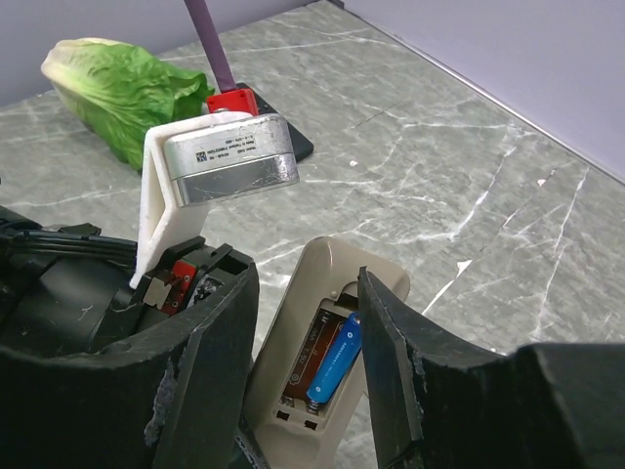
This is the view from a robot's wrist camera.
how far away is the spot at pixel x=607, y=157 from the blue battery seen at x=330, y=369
23.0 inches
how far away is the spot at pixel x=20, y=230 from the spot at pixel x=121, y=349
4.3 inches
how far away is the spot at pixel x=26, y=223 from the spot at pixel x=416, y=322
6.2 inches
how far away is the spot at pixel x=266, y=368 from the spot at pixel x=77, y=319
2.9 inches
